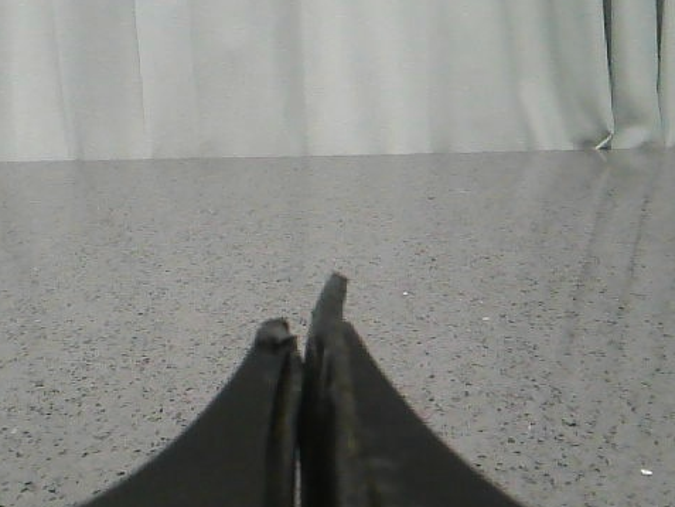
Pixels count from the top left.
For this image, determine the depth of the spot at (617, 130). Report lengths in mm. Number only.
786
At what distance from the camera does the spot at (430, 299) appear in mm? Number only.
416
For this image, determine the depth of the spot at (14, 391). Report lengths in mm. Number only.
327
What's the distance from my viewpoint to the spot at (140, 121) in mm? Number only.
768
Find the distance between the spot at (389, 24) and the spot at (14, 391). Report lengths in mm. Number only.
556
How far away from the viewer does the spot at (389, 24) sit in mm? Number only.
739
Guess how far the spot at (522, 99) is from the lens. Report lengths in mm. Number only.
775
